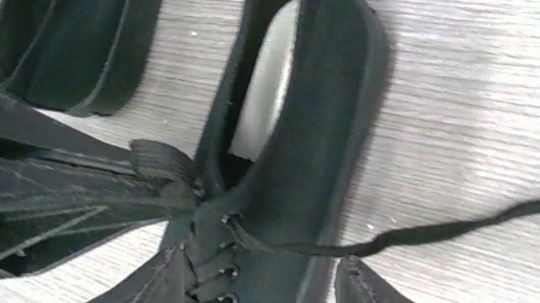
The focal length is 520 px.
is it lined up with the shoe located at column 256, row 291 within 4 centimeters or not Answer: no
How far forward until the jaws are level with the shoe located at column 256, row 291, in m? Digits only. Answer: 0.040
